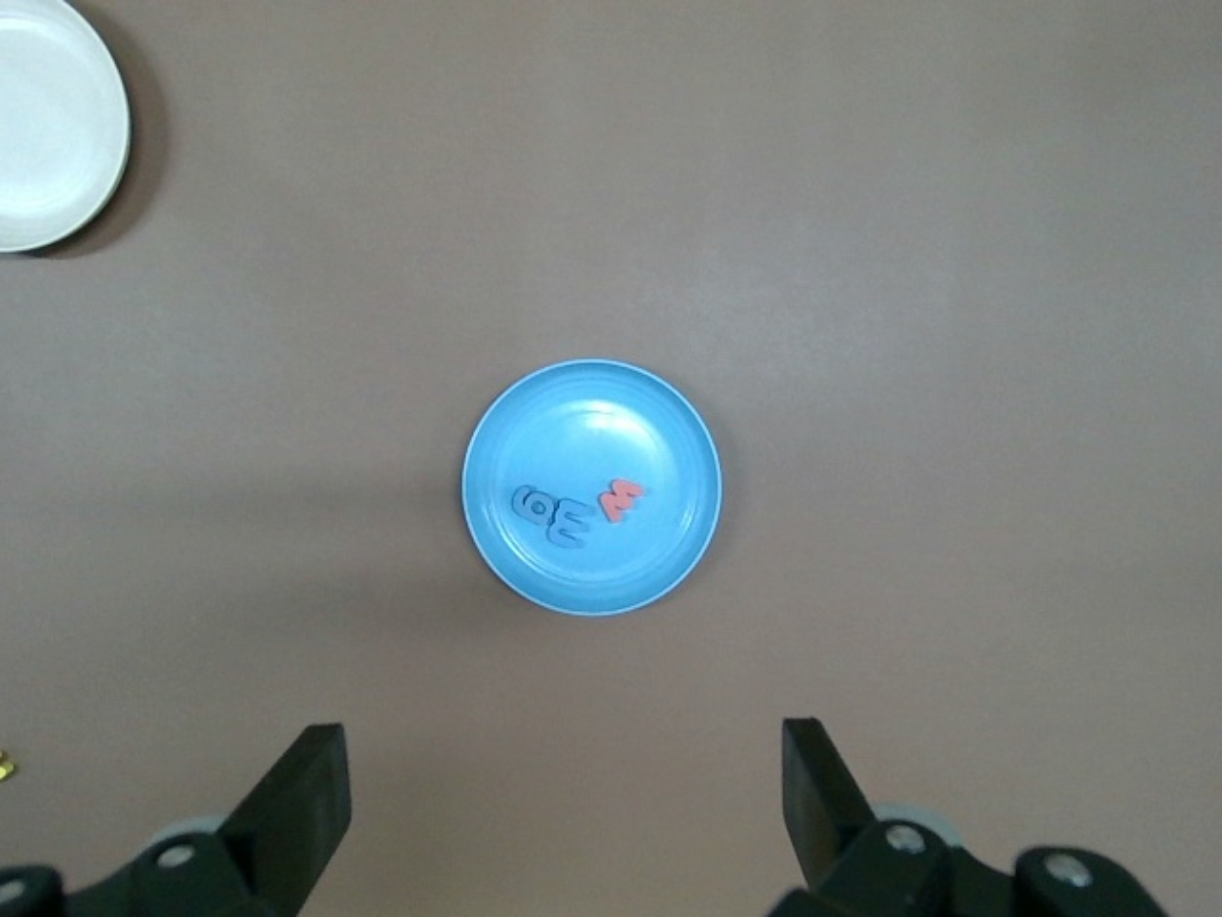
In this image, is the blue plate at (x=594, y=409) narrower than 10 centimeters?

no

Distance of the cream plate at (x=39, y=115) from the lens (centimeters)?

56.1 centimeters

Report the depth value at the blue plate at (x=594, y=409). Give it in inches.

22.5 inches

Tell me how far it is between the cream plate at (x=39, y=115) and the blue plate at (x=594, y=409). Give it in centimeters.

48.1 centimeters

